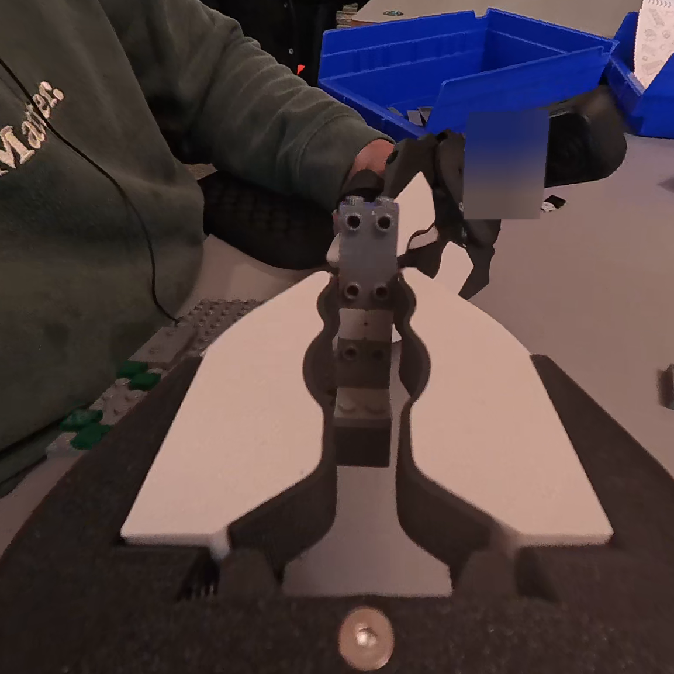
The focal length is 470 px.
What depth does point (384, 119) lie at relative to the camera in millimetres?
478

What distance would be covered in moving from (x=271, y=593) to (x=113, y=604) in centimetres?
1.9

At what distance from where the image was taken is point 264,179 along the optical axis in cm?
42.9

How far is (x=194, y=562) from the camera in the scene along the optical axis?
6.4cm

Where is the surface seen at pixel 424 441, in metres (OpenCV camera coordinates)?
(0.015, 0.017, 0.077)

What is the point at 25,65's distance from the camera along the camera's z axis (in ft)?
0.852

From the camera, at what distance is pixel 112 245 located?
30.2 cm

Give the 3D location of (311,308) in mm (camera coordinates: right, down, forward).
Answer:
(-5, -7, 110)

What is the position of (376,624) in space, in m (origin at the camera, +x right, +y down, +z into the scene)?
(0.005, 0.031, 0.054)

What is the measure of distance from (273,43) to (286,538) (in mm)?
1430

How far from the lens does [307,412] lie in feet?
0.273

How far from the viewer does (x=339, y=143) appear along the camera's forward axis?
0.374 meters

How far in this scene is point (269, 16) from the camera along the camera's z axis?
3.922ft

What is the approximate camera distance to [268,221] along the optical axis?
405mm
